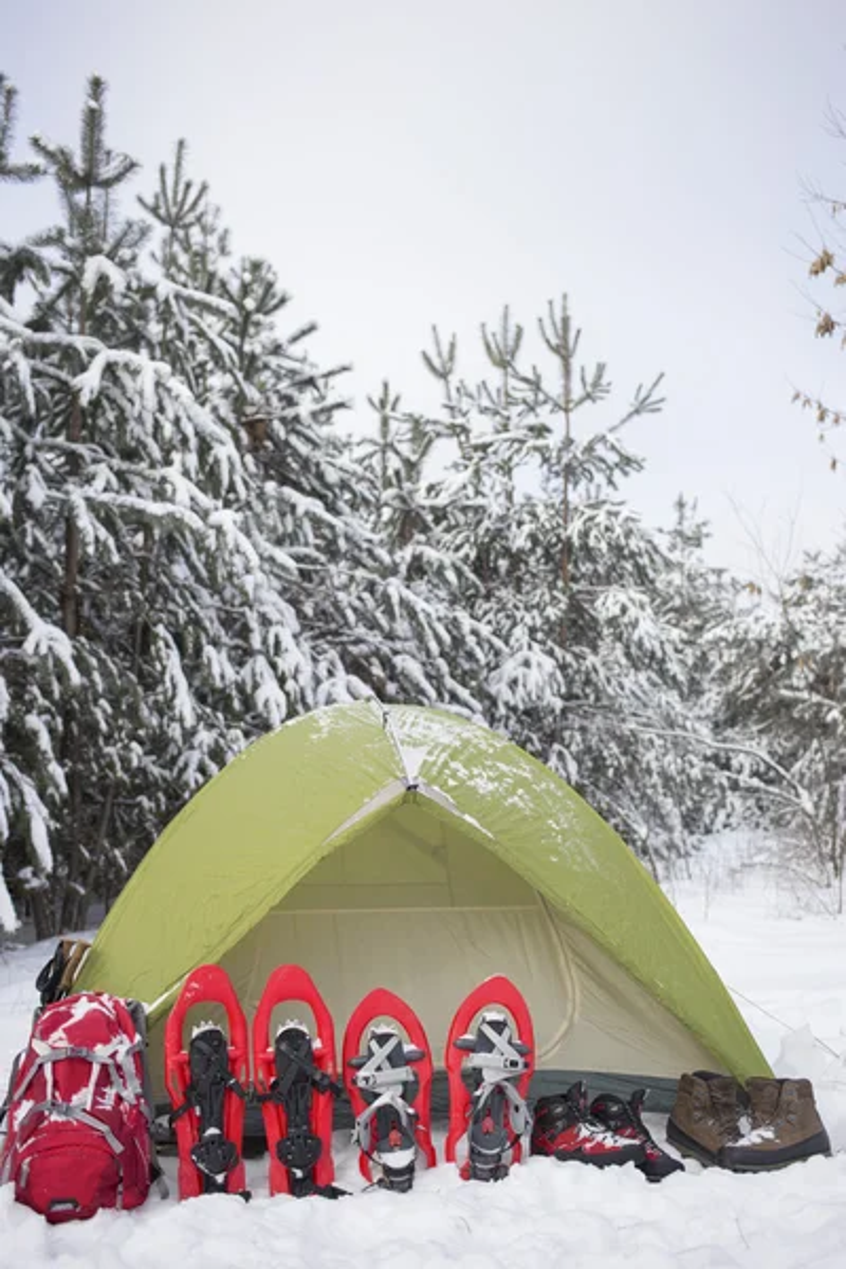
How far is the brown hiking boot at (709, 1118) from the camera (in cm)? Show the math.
Edges: (704, 1071), (704, 1165)
Physical span ≈ 27.5 cm
Apparent span = 1165 - 1071 = 94 px
Focal length ≈ 890 px
Distance from the camera = focal length · physical span / apparent span = 890 · 27.5 / 94 = 260.4 cm
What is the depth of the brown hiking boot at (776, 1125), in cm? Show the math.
Edges: (721, 1152), (831, 1152)
Physical span ≈ 30.7 cm
Apparent span = 831 - 721 = 110 px
Distance from the camera = focal length · physical span / apparent span = 890 · 30.7 / 110 = 248.4 cm
